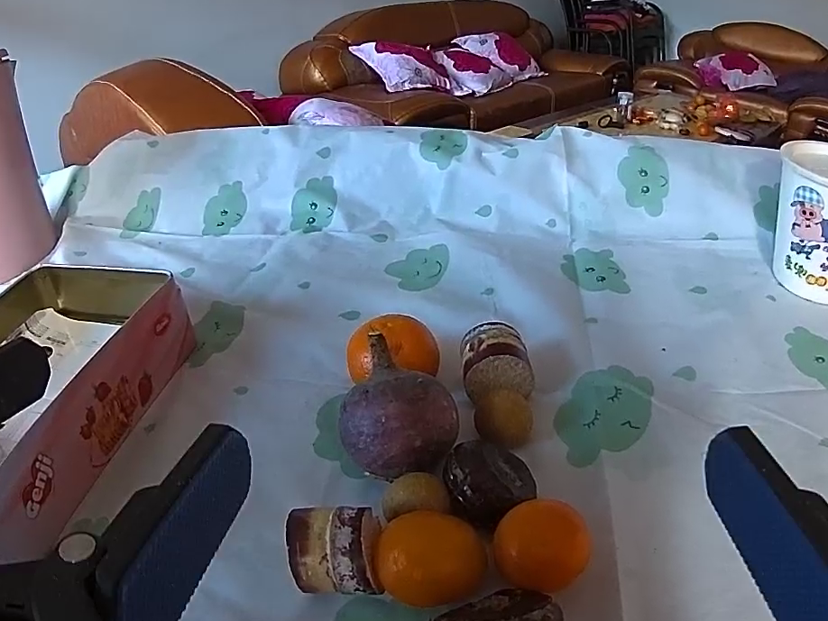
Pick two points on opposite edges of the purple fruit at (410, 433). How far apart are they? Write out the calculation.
True size ≈ 4.7 cm
Edges: (353, 386), (442, 460)
Size in pixels = sqrt((442 - 353)^2 + (460 - 386)^2) = 116 px
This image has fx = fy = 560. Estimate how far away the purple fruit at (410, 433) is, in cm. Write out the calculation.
Depth = focal length * true size / size in pixels = 560 * 4.7 / 116 = 22.7 cm
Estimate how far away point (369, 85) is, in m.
2.52
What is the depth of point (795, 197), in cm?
33.1
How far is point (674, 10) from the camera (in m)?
3.88
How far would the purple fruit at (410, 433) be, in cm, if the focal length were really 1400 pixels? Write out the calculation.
Depth = focal length * true size / size in pixels = 1400 * 4.7 / 116 = 56.7 cm
